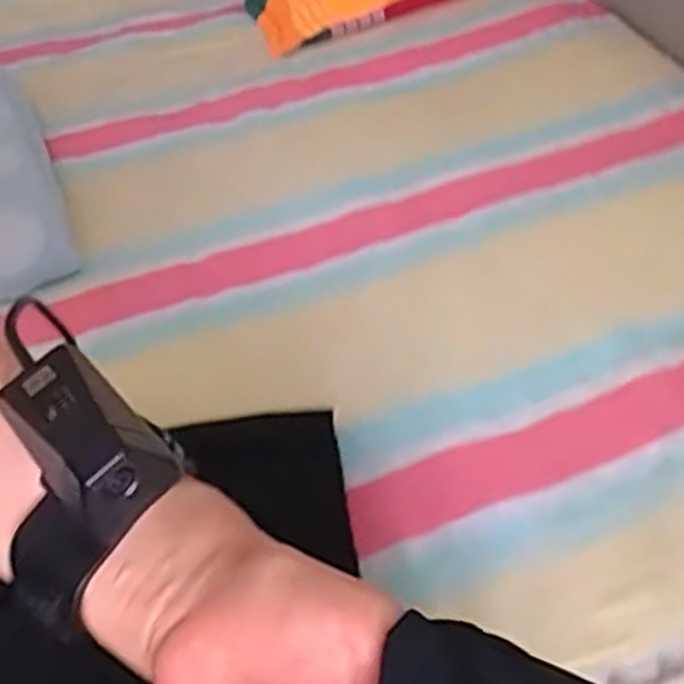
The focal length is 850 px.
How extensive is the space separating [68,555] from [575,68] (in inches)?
34.79

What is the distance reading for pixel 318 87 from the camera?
1007 mm

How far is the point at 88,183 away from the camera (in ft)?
3.87

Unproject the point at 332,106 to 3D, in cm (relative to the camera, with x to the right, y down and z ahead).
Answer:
(-1.2, -28.7, 101.2)

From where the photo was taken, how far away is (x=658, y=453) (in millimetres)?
607

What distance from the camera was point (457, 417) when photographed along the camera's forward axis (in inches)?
25.49

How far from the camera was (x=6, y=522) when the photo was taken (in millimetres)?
311

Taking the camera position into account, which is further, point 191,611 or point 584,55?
point 584,55

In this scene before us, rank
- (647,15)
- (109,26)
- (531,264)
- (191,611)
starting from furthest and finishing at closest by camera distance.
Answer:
(109,26)
(647,15)
(531,264)
(191,611)

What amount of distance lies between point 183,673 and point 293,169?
862 mm

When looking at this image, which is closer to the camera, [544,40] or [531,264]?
[531,264]

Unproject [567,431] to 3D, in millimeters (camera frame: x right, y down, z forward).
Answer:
(161, 62, 621)

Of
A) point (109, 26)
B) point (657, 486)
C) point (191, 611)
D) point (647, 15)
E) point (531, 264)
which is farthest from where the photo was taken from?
point (109, 26)

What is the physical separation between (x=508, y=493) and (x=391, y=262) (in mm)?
248

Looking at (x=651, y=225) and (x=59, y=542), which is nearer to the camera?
(x=59, y=542)

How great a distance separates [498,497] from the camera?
0.60 meters

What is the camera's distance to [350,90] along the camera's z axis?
99.6cm

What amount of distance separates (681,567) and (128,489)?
41.9cm

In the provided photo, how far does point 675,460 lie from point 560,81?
1.800 feet

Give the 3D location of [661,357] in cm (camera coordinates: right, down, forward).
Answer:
(24.8, 1.0, 67.0)

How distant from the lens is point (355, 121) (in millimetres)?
1004

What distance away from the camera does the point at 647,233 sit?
28.79 inches

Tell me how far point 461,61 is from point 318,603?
0.90m
